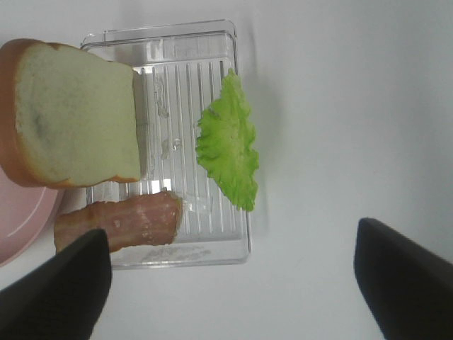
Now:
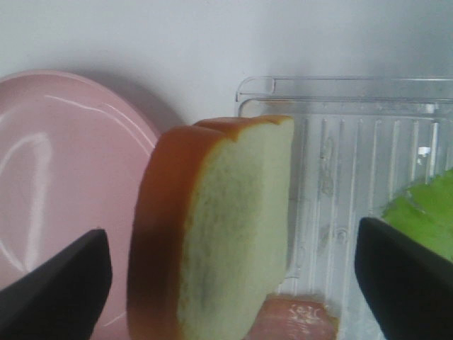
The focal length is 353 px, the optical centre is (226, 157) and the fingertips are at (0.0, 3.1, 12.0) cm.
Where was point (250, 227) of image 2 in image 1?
[82, 112]
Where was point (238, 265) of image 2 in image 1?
[72, 130]
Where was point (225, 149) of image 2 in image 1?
[46, 50]
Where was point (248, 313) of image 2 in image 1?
[88, 169]
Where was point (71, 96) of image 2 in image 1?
out of view
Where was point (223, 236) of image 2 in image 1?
[53, 102]
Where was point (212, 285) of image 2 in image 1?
[46, 127]
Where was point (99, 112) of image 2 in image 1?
out of view
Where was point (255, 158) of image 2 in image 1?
[81, 69]
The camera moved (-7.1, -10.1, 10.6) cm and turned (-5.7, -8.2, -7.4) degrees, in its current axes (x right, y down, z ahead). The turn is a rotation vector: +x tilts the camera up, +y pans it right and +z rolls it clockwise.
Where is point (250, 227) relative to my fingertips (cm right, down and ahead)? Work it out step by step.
Same point in image 1: (82, 112)
Lens distortion: small
Without the rotation = (82, 112) rotated by (5.7, 8.2, 7.4) degrees = (145, 64)
Disparity in y = 64 - 227 = -163 px
Pixels from centre = 64 - 157 = -93 px
Depth = (focal length * move down - pixels from centre * move ahead) / disparity = (353 * (-10.1) - (-93) * 10.6) / (-163) = (-3565.3 - (-985.8)) / (-163) = -2579.5 / (-163) = 15.8 cm
Right of the camera = (x - centre x) * depth / focal length = (250 - 226) * 15.8 / 353 = 1.1 cm
Down from the camera = (y - centre y) * depth / focal length = (227 - 157) * 15.8 / 353 = 3.1 cm
From the fingertips = (right, down, depth) - fingertips = (1.1, 3.1, 15.8) - (0.0, 3.1, 12.0) = (1.1, 0.0, 3.8) cm
Would the fingertips close on that exact spot? no
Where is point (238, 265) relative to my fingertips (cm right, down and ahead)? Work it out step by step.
Same point in image 1: (72, 130)
Lens distortion: small
Without the rotation = (72, 130) rotated by (5.7, 8.2, 7.4) degrees = (134, 81)
Disparity in y = 81 - 265 = -184 px
Pixels from centre = 81 - 157 = -76 px
Depth = (focal length * move down - pixels from centre * move ahead) / disparity = (353 * (-10.1) - (-76) * 10.6) / (-184) = (-3565.3 - (-805.6)) / (-184) = -2759.7 / (-184) = 15.0 cm
Right of the camera = (x - centre x) * depth / focal length = (238 - 226) * 15.0 / 353 = 0.5 cm
Down from the camera = (y - centre y) * depth / focal length = (265 - 157) * 15.0 / 353 = 4.6 cm
From the fingertips = (right, down, depth) - fingertips = (0.5, 4.6, 15.0) - (0.0, 3.1, 12.0) = (0.5, 1.5, 3.0) cm
Would the fingertips close on that exact spot? no
